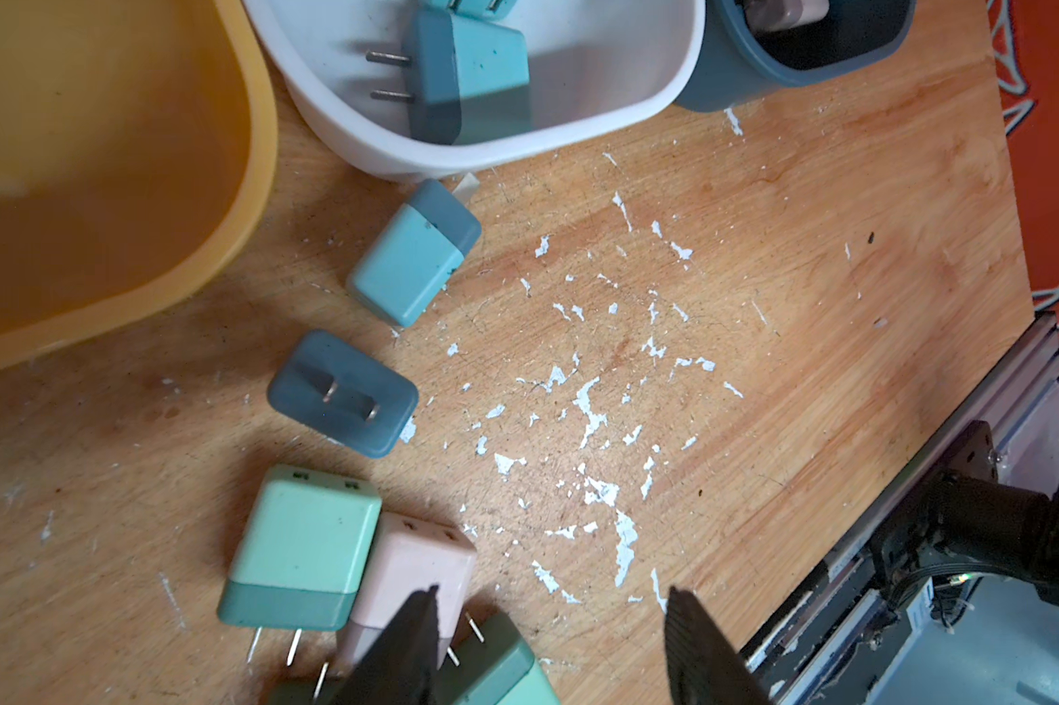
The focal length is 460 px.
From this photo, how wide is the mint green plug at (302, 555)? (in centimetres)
4.0 centimetres.
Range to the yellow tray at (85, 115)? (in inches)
5.7 inches.
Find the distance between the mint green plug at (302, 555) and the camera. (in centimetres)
15.5 centimetres.
